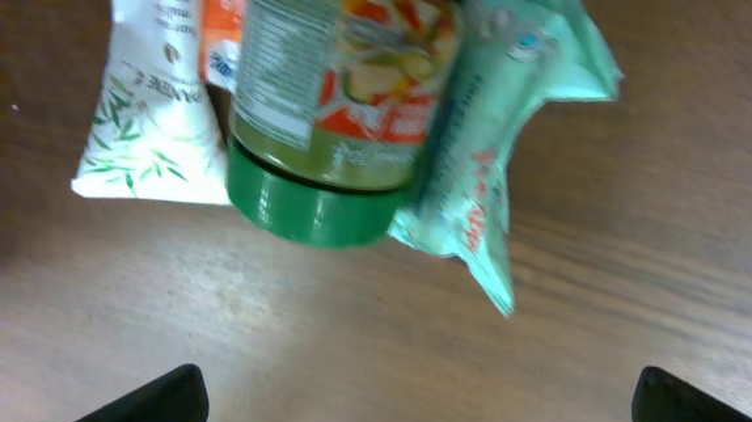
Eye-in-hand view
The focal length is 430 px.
**Gripper pointing at the jar at 338,118 with under 2.5 cm of offset from its axis? (yes/no)**
no

**From the fingertips, how far forward (along the gripper axis) is the jar at 338,118? (Unit: cm) Answer in a sentence.**
The remaining forward travel before the fingers are even with the jar at 338,118 is 5.4 cm.

